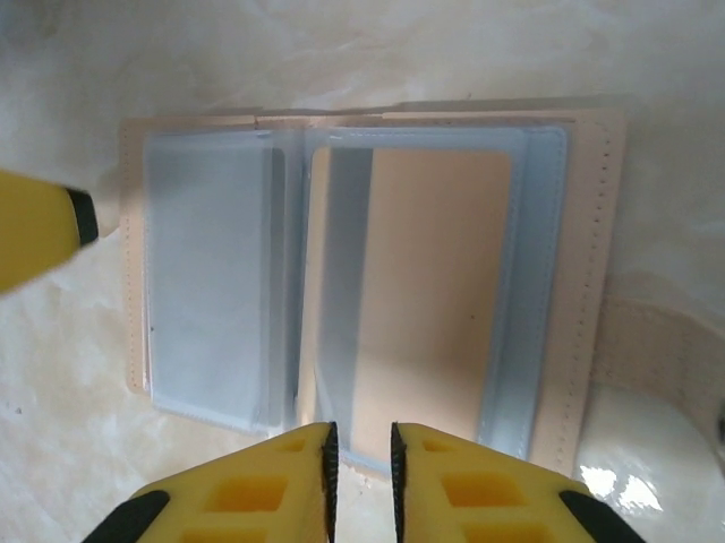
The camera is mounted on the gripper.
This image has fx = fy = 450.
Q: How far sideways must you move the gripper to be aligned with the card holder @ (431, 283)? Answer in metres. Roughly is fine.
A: Roughly 0.02 m right for the card holder @ (431, 283).
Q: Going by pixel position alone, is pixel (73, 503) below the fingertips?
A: Yes.
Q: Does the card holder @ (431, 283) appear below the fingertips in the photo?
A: No.
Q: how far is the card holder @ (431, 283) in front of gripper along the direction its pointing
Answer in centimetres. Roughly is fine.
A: Around 4 cm to go.
